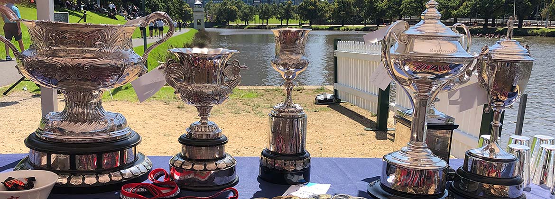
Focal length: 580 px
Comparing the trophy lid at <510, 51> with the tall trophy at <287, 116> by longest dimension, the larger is the tall trophy.
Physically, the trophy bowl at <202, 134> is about 0.36 meters in length.
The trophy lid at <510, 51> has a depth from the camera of 1.37 meters.
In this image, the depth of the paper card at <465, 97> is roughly 1.50 meters.
